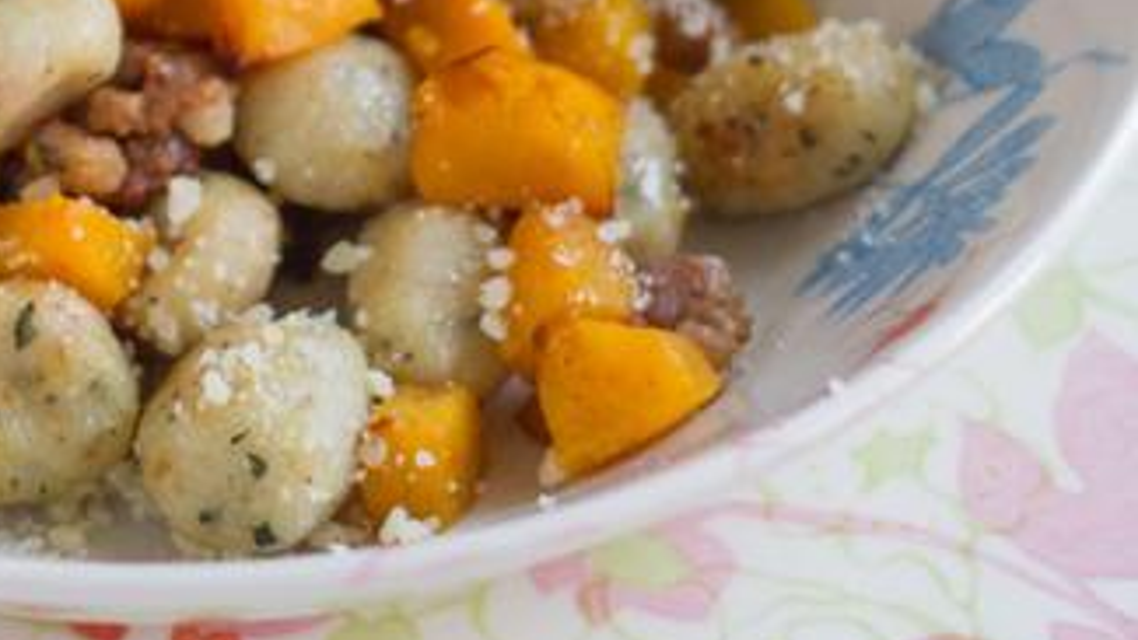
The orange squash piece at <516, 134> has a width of 1.9 centimeters.
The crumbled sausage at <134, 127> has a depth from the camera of 54.6 centimeters.
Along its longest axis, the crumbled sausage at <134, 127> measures 2.8 centimeters.
